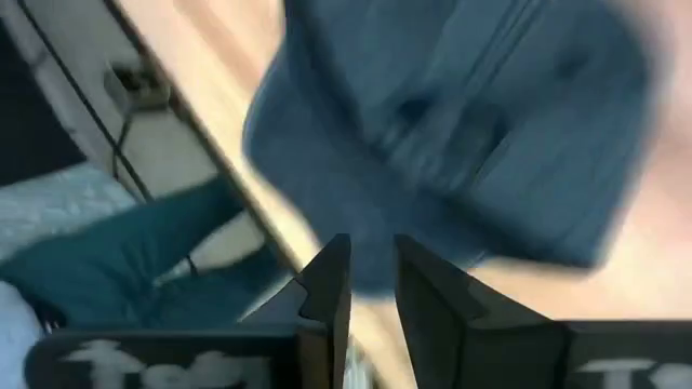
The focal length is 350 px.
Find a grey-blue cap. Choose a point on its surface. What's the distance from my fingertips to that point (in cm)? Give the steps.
Where the fingertips would meet: at (378, 255), depth ≈ 10.9 cm
Grey-blue cap: at (454, 129), depth ≈ 21.1 cm
Forward = object depth - fingertip depth = 21.1 - 10.9 = 10.2 cm
Right of the fingertips ≈ 5.6 cm
Down from the fingertips ≈ -5.9 cm
Total distance = sqrt(forward^2 + right^2 + down^2) = sqrt(10.2^2 + 5.6^2 + (-5.9)^2) = 13.0 cm
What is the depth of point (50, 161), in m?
2.198
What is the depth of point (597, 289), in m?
0.202
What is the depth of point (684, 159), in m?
0.166
